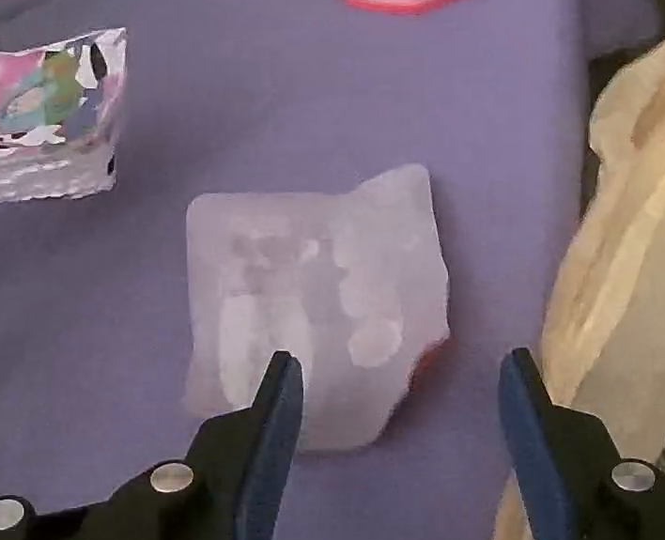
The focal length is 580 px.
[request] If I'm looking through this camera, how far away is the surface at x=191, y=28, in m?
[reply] 0.269 m.
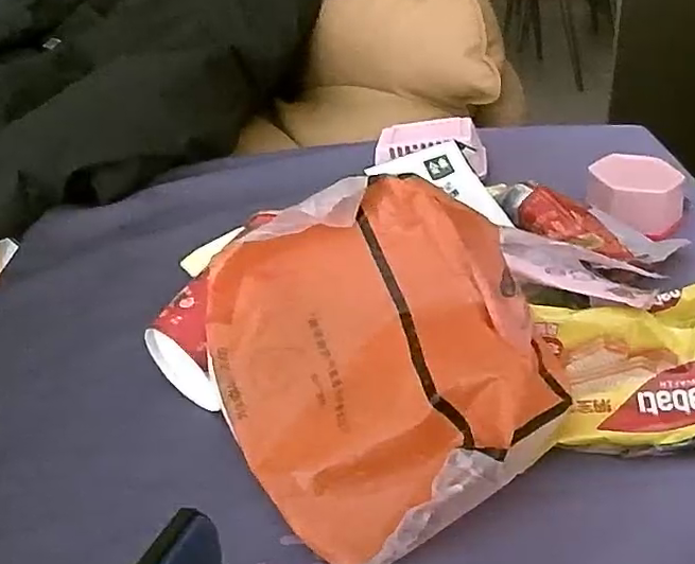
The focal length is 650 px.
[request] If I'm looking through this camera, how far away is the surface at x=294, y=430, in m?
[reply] 0.244 m.
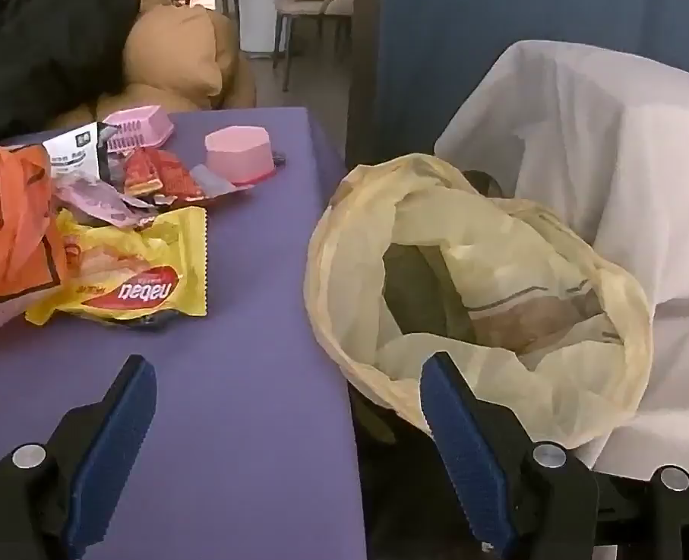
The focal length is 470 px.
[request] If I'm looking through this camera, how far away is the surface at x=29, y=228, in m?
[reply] 0.237 m.
